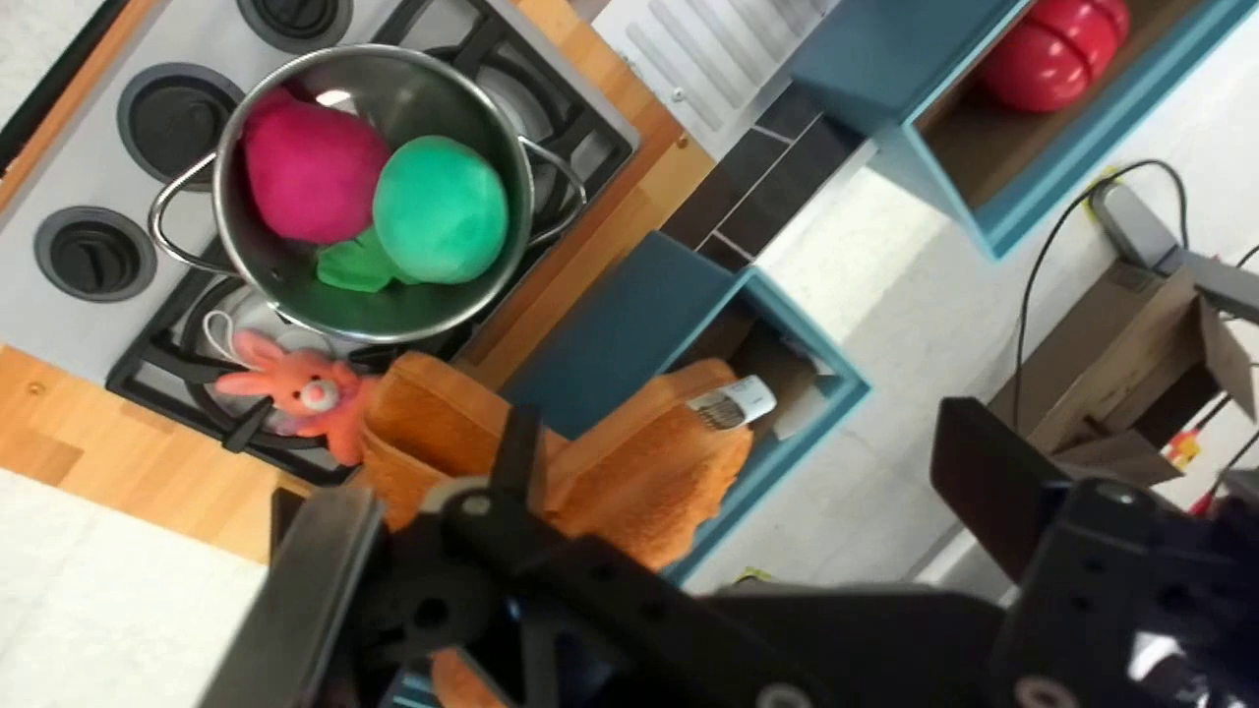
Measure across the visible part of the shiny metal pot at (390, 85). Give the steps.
Real size ≈ 12.9 cm
Edges: (275, 308), (476, 85)
Size in the image = sqrt((476 - 275)^2 + (308 - 85)^2) = 300 px
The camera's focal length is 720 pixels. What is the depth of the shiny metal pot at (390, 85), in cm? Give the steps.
Depth = focal length * real size / size in the image = 720 * 12.9 / 300 = 31.0 cm
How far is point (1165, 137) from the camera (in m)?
1.252
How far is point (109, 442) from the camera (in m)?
0.399
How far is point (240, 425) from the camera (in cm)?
39.0
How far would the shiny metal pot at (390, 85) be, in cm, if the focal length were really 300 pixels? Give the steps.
Depth = focal length * real size / size in the image = 300 * 12.9 / 300 = 12.9 cm
